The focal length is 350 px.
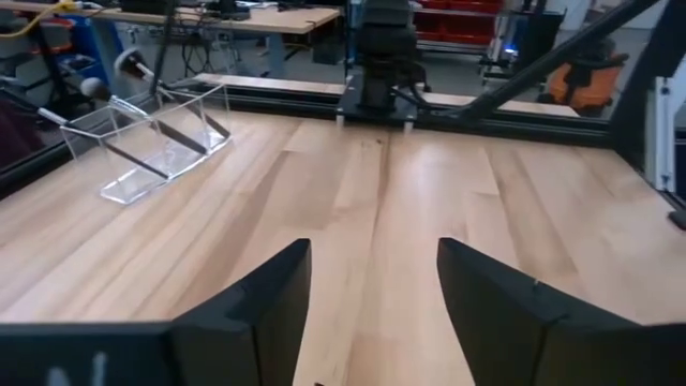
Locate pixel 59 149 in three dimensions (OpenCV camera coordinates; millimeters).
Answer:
(-355, -58, 426)

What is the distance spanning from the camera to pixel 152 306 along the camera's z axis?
0.864 ft

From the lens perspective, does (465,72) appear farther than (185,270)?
Yes

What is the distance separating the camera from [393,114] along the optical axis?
53.5cm

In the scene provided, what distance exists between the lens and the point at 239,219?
13.83 inches

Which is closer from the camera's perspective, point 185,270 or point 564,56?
point 185,270

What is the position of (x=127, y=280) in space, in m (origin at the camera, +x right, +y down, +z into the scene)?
(-0.179, 0.069, 0.282)

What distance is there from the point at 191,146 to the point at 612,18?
0.544m

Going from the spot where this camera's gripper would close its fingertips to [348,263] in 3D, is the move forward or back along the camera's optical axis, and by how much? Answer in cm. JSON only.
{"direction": "forward", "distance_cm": 19.7}

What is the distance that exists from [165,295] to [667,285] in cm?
42.0

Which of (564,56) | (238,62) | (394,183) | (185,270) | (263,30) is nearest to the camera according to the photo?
(185,270)

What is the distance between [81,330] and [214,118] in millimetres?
525

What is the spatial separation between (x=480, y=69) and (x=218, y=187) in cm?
381.0

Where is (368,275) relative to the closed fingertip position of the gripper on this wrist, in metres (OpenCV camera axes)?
(0.009, 0.048, 0.186)

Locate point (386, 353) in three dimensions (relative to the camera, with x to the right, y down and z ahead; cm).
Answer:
(2.8, 10.8, 23.9)

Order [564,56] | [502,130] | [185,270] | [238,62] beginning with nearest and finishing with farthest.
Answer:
[185,270]
[564,56]
[502,130]
[238,62]

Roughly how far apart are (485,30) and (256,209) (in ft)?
13.014

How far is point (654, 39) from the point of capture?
430 millimetres

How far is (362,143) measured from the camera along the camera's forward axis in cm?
50.0

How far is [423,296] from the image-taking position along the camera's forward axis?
28.0cm

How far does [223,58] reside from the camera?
2.504 metres

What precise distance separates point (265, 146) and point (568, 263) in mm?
380

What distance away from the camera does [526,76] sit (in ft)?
1.565

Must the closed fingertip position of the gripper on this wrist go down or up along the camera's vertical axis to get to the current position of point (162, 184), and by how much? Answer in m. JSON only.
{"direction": "up", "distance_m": 0.032}

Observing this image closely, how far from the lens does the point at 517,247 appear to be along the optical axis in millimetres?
330

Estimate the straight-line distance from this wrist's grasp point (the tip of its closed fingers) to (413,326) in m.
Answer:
0.171

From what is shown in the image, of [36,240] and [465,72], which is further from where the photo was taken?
[465,72]
